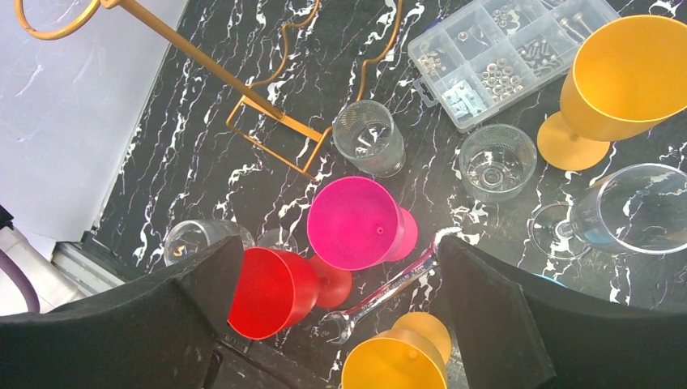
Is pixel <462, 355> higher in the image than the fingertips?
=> No.
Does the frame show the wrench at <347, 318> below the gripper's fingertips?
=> Yes.
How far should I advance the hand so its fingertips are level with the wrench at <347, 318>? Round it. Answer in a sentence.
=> Along the tool axis, the wrench at <347, 318> sits beyond the tool tip by 0.09 m.
